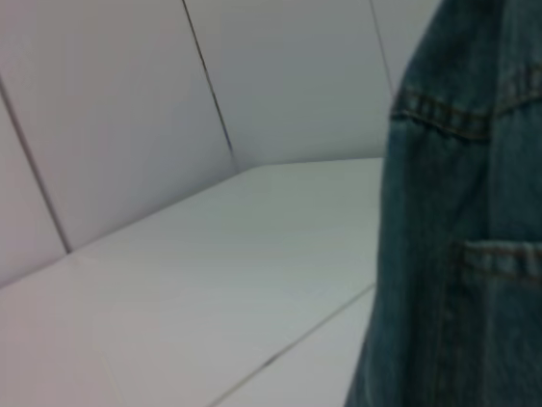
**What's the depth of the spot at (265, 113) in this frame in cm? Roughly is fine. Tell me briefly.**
102 cm or so.

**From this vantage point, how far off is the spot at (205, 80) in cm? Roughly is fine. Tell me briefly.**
Looks like 105 cm.

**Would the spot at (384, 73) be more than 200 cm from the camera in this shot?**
No.

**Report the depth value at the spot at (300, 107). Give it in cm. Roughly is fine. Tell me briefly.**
I'd estimate 97 cm.

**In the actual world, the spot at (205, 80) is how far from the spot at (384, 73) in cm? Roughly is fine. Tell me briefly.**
Close to 35 cm.

